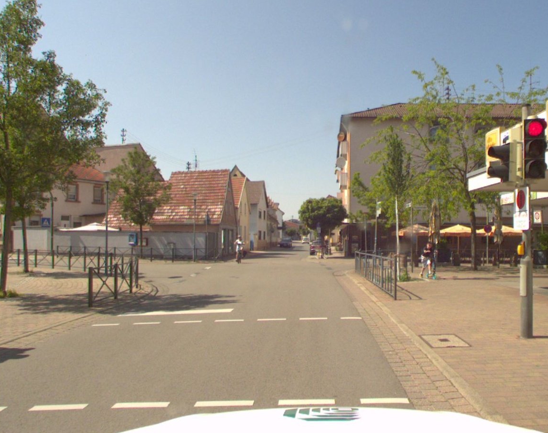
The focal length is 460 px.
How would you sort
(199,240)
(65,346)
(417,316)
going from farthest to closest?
1. (199,240)
2. (417,316)
3. (65,346)

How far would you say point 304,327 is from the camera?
7426 mm

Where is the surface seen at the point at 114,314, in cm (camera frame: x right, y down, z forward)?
(-331, 206, 1002)

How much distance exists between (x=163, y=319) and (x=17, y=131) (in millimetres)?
6290

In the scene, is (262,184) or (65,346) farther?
(262,184)

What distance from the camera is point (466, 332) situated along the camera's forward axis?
660cm

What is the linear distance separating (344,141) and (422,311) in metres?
43.3

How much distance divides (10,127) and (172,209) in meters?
28.9

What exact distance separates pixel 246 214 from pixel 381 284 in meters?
38.3

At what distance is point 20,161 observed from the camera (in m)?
11.2

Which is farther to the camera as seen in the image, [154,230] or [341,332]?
[154,230]

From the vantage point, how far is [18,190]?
42.6 feet

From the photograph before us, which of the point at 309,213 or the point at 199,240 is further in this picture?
the point at 309,213

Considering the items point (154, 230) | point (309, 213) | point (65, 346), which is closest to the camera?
point (65, 346)

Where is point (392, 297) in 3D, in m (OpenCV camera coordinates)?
(2.85, 1.92, 10.78)

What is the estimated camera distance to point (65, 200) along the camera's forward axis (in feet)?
153

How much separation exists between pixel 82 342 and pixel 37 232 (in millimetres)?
36333

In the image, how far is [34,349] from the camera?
22.7ft

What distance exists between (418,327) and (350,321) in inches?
48.4

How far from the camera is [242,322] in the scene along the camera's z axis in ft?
26.6

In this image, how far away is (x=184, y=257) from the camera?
34656 mm

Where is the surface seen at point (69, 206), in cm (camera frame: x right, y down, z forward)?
(-1967, -85, 4687)

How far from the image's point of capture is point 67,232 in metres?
38.3
